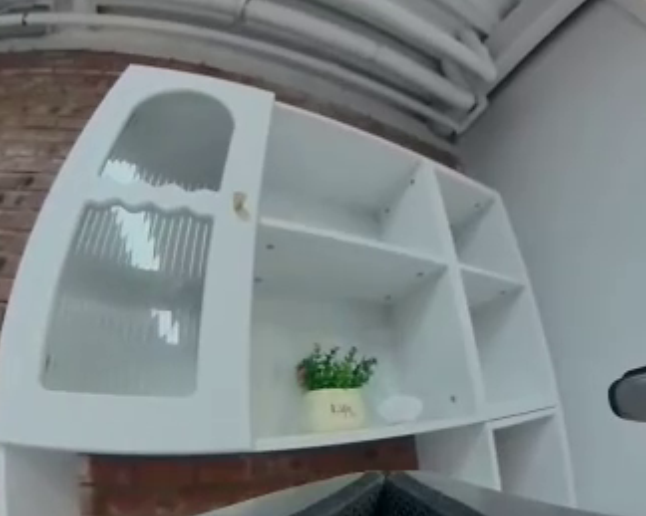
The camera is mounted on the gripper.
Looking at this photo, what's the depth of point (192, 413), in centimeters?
Looks like 29 centimeters.
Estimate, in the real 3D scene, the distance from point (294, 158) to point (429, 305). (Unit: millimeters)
approx 476 millimeters
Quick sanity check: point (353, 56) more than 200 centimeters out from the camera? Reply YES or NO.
NO
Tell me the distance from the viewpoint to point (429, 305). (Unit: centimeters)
Approximately 62 centimeters.
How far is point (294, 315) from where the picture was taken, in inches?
26 inches, roughly.
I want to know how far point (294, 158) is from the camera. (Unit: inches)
Maybe 30 inches.
